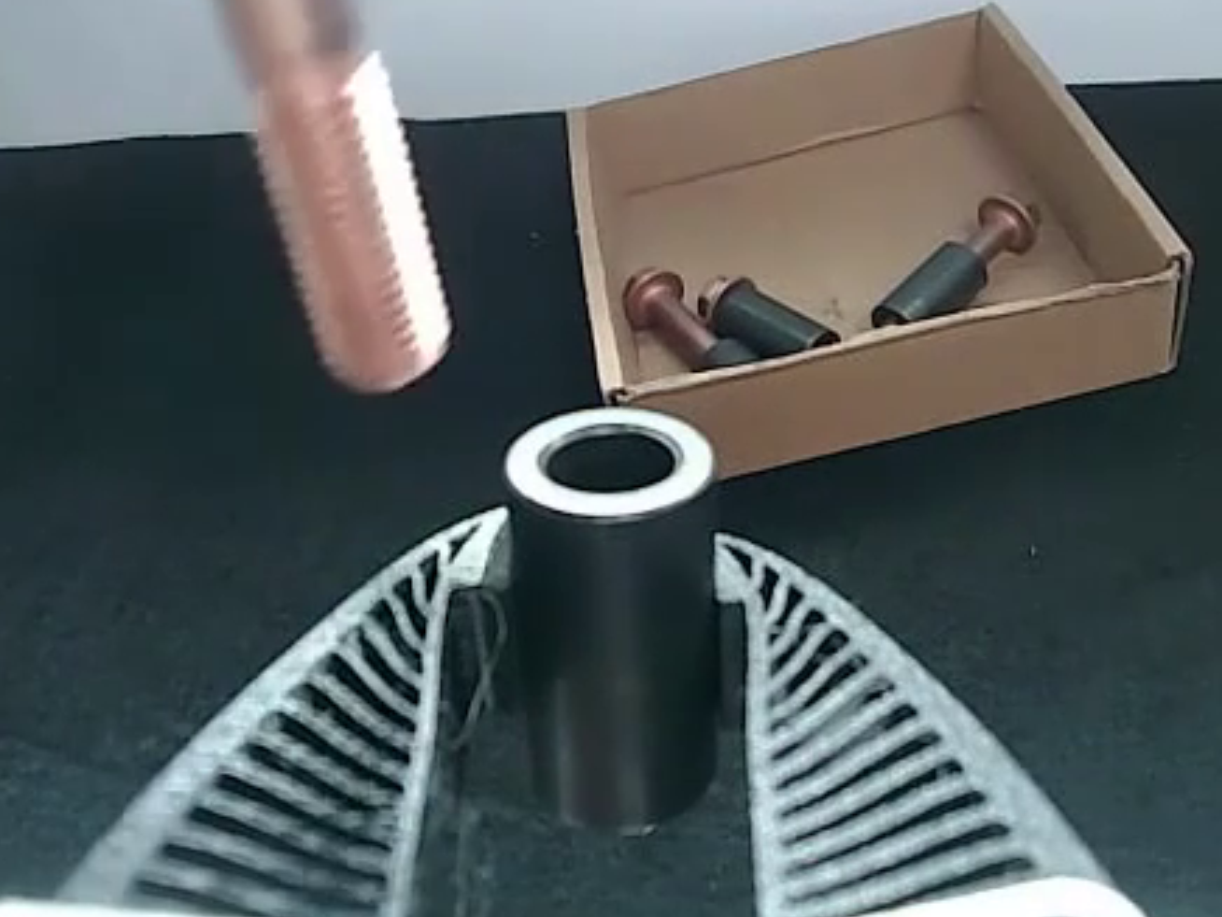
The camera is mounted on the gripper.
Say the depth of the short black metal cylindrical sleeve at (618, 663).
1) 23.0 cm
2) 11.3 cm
2
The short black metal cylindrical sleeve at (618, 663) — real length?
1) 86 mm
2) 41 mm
2
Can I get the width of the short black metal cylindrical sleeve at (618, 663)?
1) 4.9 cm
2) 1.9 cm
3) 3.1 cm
2
